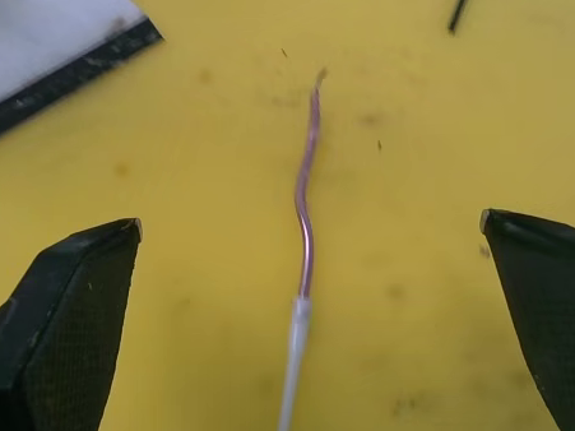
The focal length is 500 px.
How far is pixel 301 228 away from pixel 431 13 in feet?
0.361

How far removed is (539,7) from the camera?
20.0 cm

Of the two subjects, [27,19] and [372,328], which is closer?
[372,328]

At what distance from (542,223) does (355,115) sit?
9.2 cm

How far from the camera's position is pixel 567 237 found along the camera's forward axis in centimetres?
8.1

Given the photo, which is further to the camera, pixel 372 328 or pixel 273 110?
pixel 273 110

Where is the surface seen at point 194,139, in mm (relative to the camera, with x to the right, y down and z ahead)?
(-32, -26, 166)

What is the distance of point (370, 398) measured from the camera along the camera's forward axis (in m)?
0.133

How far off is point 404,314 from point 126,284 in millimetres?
79

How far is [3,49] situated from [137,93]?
55mm

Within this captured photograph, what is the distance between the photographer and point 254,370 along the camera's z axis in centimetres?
13.3

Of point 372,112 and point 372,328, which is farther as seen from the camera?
point 372,112

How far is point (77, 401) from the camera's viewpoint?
0.071 meters

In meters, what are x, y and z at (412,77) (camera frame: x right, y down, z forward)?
(0.046, -0.051, 0.181)

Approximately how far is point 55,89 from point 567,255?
0.542ft

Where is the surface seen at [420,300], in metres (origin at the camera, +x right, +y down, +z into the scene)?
(0.037, 0.024, 0.143)

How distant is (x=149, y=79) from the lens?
0.178 meters

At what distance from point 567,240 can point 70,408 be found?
7.8cm

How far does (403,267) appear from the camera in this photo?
14.8 cm

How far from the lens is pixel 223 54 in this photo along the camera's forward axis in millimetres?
183

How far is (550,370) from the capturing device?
0.084 meters
